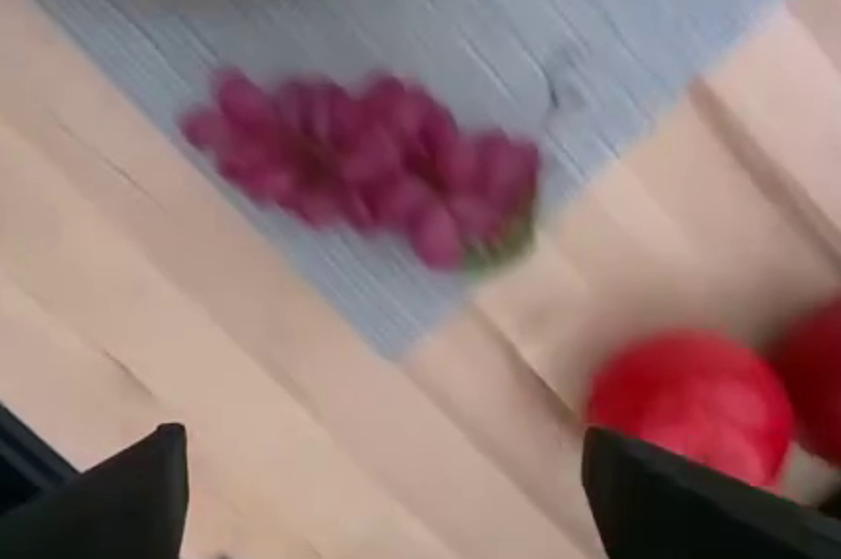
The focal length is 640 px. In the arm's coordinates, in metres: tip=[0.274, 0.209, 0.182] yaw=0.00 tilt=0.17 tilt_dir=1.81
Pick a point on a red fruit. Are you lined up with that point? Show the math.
Red fruit: pixel (688, 394)
Where the gripper would land: (378, 298)
Error right in the image ~ 0.121 m
Error up in the image ~ -0.030 m
Image right, in the arm's axes = (cos(yaw), sin(yaw)) = (cos(0.00), sin(0.00)) = (1.000, 0.000)
Image up, in the arm's axes = (-sin(yaw), cos(yaw)) = (0.000, 1.000)
Move = error right * image right + error up * image up = 0.121 * (1.000, 0.000) + (-0.030) * (0.000, 1.000) = (0.121, -0.030) m
Target = tip + move = (0.274, 0.209) + (0.121, -0.030) = (0.395, 0.179) m
Length of the move = sqrt(0.121**2 + (-0.030)**2) = 0.125 m
Lined up (within 0.02 m)? 0.125 >= 0.02, so no
